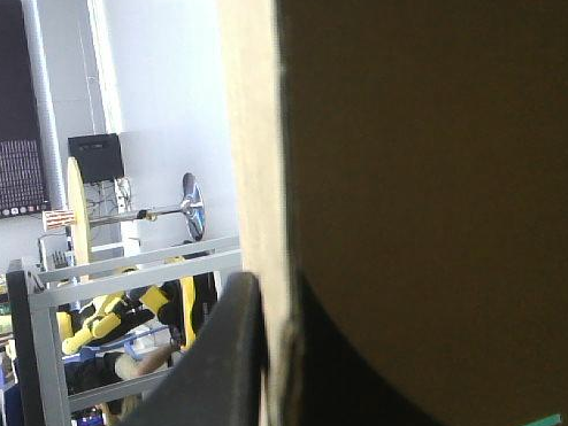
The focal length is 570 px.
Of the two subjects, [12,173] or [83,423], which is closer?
[83,423]

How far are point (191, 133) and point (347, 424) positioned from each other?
356.8 cm

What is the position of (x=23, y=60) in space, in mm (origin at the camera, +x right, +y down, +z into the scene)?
(-2167, -1273, 4602)

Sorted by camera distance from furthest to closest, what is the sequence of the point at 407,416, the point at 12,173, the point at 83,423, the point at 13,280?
1. the point at 12,173
2. the point at 83,423
3. the point at 13,280
4. the point at 407,416

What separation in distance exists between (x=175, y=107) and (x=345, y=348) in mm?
3778

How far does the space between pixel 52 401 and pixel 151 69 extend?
8.948 ft

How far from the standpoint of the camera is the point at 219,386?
0.078 metres

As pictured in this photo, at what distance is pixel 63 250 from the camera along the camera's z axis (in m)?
4.694

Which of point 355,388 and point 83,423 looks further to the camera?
point 83,423

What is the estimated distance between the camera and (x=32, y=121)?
4.656 metres

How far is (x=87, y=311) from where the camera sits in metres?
4.374

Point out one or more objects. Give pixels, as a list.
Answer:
- box [452, 147]

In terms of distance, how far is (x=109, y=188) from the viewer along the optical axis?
4.874m

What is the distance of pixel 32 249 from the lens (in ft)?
15.448

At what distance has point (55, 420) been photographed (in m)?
1.819

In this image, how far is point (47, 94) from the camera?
4.679m

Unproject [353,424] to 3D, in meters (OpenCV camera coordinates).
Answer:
(0.008, 0.024, 0.069)

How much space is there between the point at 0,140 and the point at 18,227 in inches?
28.85
